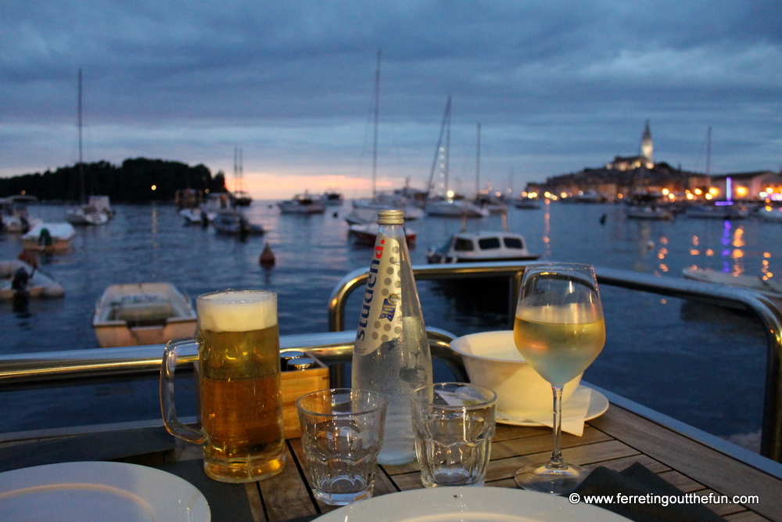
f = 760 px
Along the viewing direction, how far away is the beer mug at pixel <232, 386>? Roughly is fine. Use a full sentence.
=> From the lens, the beer mug at pixel <232, 386> is about 68 centimetres away.
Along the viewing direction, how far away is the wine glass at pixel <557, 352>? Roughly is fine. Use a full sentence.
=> From the lens, the wine glass at pixel <557, 352> is about 69 centimetres away.
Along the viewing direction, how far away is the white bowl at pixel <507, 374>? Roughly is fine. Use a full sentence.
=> From the lens, the white bowl at pixel <507, 374> is about 81 centimetres away.
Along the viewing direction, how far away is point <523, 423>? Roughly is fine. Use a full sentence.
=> From the lens, point <523, 423> is about 80 centimetres away.
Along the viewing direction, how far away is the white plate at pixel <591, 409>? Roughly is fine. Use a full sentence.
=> From the lens, the white plate at pixel <591, 409> is about 83 centimetres away.
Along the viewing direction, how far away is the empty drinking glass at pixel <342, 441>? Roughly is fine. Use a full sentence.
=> From the lens, the empty drinking glass at pixel <342, 441> is about 65 centimetres away.
